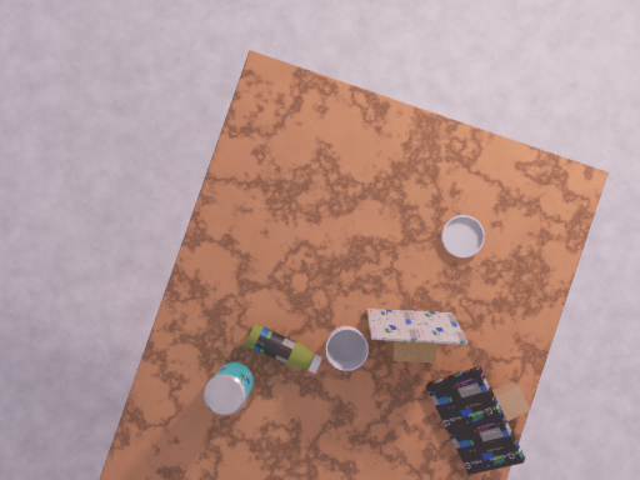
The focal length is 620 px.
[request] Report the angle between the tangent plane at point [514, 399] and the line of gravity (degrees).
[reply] roughly 90°
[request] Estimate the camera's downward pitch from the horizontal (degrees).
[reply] roughly 88°
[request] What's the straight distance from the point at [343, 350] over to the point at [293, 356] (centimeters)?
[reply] roughly 9.3 centimeters
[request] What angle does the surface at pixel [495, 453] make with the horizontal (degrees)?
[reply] roughly 32°
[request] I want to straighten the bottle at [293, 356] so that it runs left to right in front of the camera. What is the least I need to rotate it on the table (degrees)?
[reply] roughly 24°
